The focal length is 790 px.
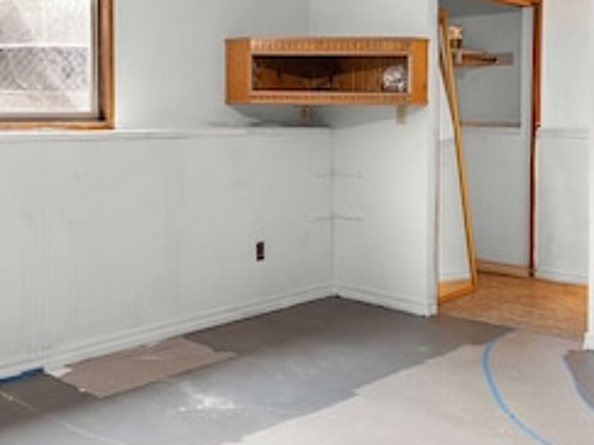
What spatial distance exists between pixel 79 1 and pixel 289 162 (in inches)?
67.5

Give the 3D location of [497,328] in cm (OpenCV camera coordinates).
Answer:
(106, 56, 480)

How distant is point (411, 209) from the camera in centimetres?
502

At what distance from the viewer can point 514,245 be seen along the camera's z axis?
629cm

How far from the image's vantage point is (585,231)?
596cm

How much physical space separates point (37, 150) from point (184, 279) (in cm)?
123

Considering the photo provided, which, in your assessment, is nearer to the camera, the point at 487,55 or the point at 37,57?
the point at 37,57

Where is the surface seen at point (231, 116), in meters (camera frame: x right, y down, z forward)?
(-0.40, -0.65, 4.75)

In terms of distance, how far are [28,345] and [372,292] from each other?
2.39 meters

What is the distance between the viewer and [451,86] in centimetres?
563

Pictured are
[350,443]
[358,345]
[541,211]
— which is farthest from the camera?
[541,211]

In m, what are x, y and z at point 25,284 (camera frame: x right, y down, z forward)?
(-1.24, 0.29, 3.51)

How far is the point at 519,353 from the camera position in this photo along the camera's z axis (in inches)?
171

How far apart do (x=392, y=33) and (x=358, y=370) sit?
2.12 m

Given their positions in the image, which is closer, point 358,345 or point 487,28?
point 358,345

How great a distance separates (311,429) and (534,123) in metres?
3.65

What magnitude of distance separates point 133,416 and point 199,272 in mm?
1378

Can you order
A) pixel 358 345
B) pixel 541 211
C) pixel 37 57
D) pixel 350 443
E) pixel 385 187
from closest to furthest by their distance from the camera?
pixel 350 443, pixel 37 57, pixel 358 345, pixel 385 187, pixel 541 211

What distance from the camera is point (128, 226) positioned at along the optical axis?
3.97m

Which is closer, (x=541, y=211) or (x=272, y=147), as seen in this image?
(x=272, y=147)

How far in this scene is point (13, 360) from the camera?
3.49 metres

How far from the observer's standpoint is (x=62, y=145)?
11.7 feet

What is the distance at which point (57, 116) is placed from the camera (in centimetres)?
377
